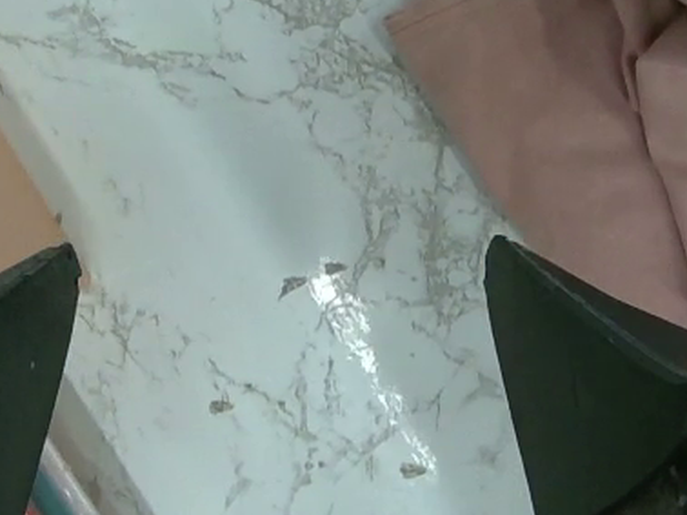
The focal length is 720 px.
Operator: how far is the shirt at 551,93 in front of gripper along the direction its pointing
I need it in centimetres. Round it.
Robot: 12 cm from the fingertips.
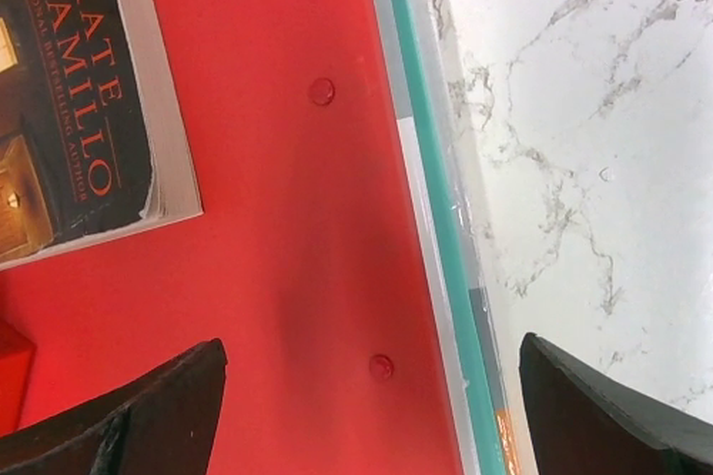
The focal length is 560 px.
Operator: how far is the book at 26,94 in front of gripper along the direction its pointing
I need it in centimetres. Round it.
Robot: 10 cm from the fingertips.
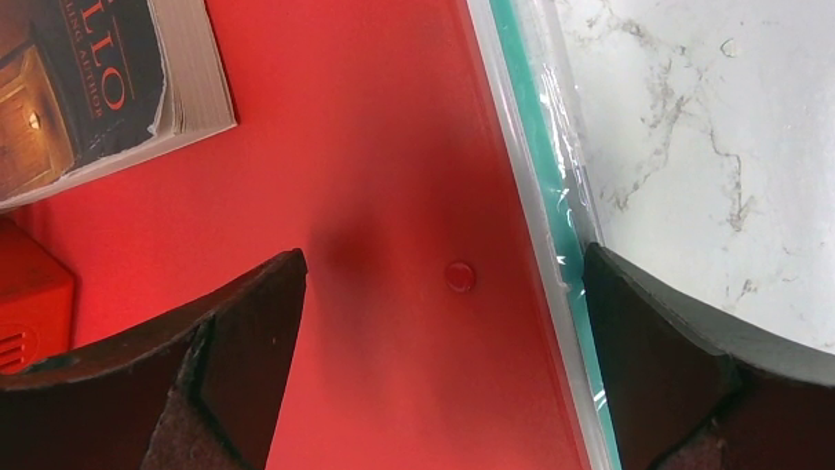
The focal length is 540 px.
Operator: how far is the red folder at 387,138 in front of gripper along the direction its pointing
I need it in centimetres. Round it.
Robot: 3 cm from the fingertips.
